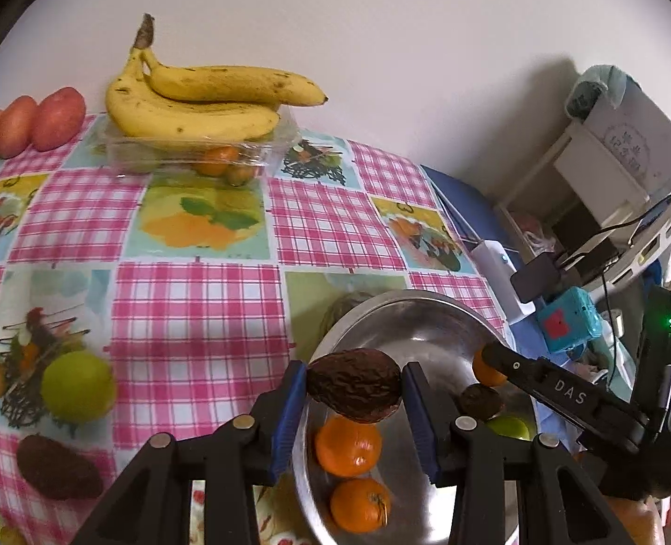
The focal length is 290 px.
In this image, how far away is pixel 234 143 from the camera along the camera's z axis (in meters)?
0.22

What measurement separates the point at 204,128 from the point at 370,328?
20.6 centimetres

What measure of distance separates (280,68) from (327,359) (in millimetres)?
351

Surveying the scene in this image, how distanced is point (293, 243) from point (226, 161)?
0.10 metres

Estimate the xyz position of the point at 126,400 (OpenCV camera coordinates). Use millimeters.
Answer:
(-126, 72, 124)

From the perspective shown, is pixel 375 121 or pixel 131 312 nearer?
pixel 131 312

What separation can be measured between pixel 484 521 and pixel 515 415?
9.56 inches

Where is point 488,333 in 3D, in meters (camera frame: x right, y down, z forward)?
(0.142, 0.055, 0.236)

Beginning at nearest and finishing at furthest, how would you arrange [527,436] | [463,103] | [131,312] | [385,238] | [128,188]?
[131,312]
[527,436]
[128,188]
[385,238]
[463,103]

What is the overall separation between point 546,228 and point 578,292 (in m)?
0.27

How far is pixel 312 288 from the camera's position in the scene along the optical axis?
216 mm

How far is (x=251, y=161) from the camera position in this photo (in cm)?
23.7

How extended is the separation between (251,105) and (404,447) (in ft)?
1.05

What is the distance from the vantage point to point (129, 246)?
0.17 meters

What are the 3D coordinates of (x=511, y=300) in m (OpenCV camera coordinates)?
(0.220, 0.033, 0.310)

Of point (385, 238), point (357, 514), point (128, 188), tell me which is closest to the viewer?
point (357, 514)

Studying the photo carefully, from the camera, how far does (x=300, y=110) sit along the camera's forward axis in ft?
1.15

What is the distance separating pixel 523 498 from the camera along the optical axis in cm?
4.7

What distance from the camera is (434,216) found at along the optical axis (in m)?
0.38

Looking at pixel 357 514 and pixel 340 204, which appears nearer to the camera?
pixel 357 514

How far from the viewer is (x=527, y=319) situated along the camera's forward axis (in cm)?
33.6

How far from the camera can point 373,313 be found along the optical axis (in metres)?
0.20

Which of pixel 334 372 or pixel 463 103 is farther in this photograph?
pixel 463 103
